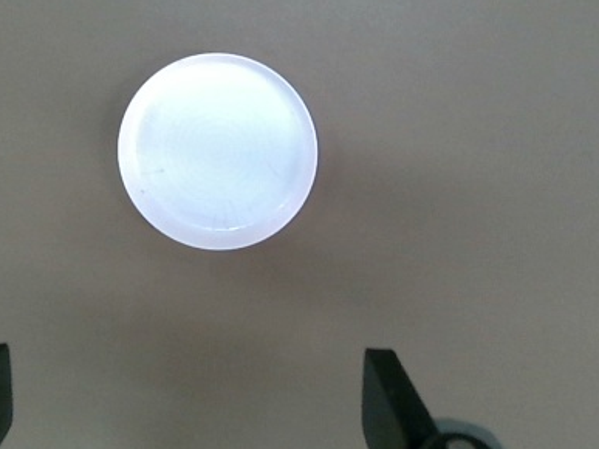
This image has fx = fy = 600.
Operator: If the gripper moves 30 centimeters in the direction it points, is it still short of the white plate seen at (217,133), or not?
Robot: yes
Operator: gripper axis vs the white plate seen at (217,133): inside 1.1 centimeters?
Robot: no
